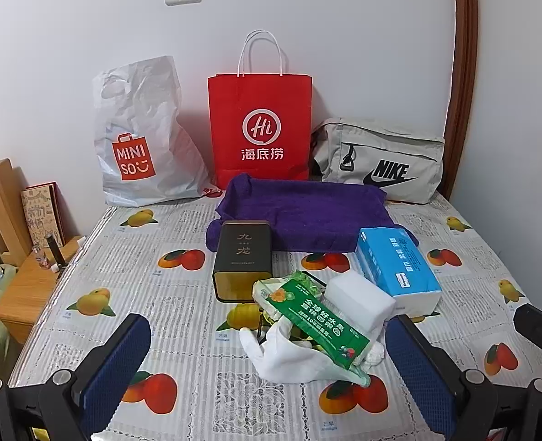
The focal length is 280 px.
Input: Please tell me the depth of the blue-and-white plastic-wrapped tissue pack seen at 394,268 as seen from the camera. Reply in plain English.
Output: The blue-and-white plastic-wrapped tissue pack seen at 394,268 sits about 14.5 inches away.
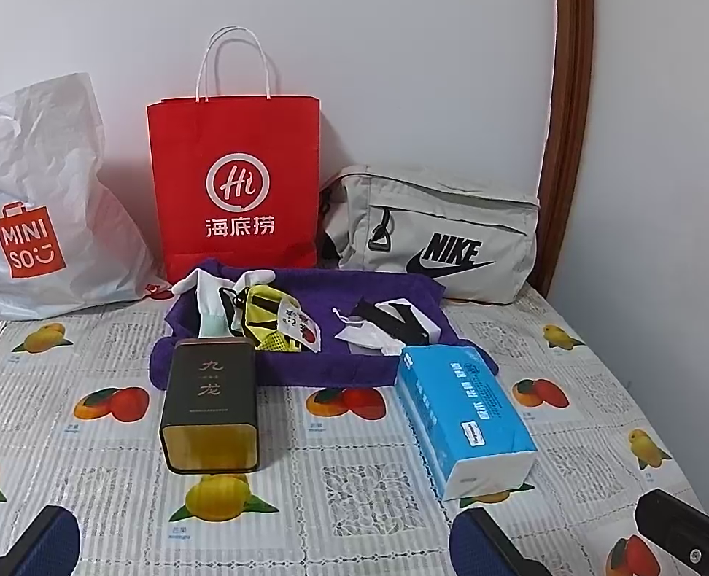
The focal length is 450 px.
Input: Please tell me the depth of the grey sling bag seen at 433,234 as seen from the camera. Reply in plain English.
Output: The grey sling bag seen at 433,234 sits about 25.8 inches away.
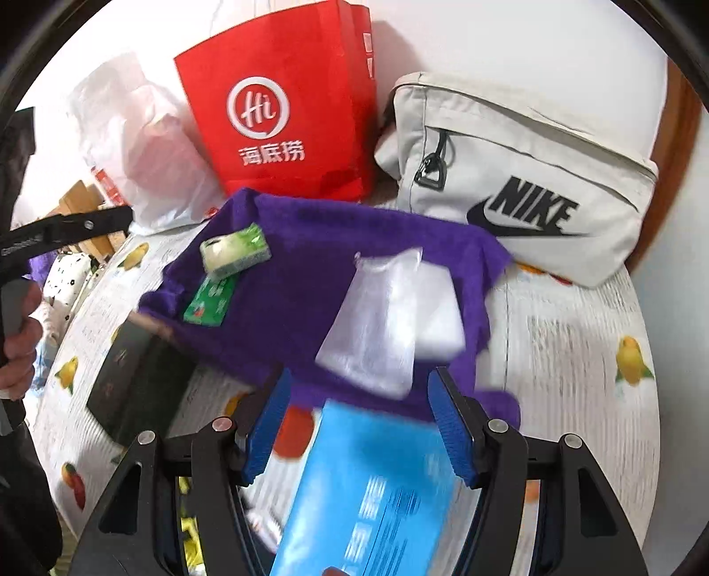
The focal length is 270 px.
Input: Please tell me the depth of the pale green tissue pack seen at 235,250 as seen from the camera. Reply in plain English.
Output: The pale green tissue pack seen at 235,250 sits about 10.8 inches away.
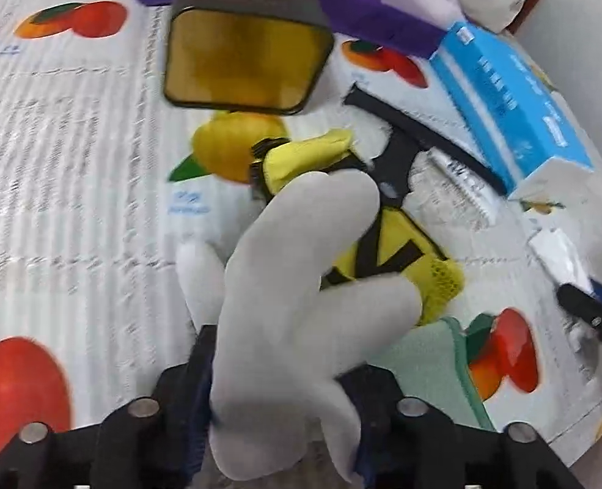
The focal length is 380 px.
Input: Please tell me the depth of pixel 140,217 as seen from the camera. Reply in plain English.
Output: Pixel 140,217 sits about 5.8 inches away.
